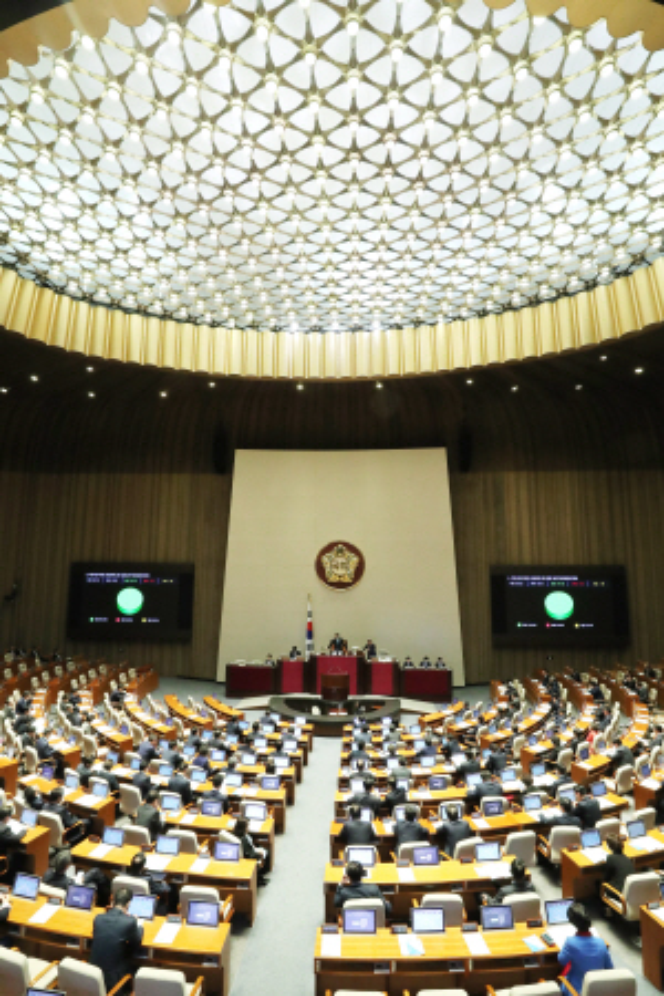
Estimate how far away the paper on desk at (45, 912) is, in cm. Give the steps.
Opposite edges: (29, 923), (58, 904)
Real size ≈ 34.3 cm
Size in the image = √((58 − 29)² + (923 − 904)²) = 35 px
Focal length ≈ 620 px
Depth = focal length × real size / size in the image = 620 × 34.3 / 35 = 607.6 cm
